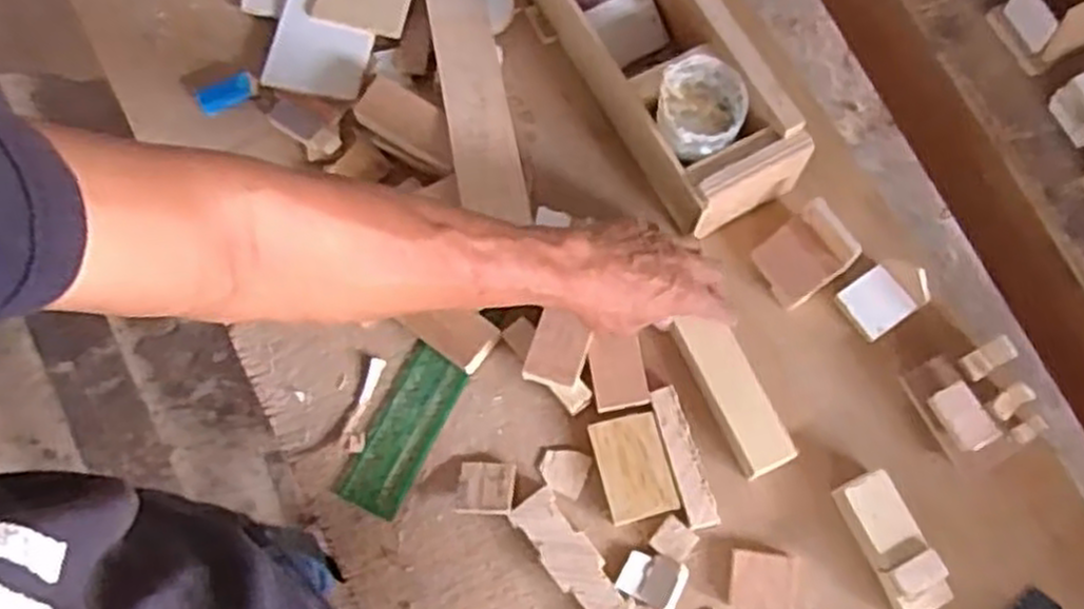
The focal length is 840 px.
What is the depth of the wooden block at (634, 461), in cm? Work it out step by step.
Endpoints: (618, 415), (649, 521)
Physical size: about 8.3 cm
Size in pixels = sqrt((649 - 618)^2 + (521 - 415)^2) = 110 px
Depth = focal length * physical size / size in pixels = 840 * 8.3 / 110 = 63.4 cm
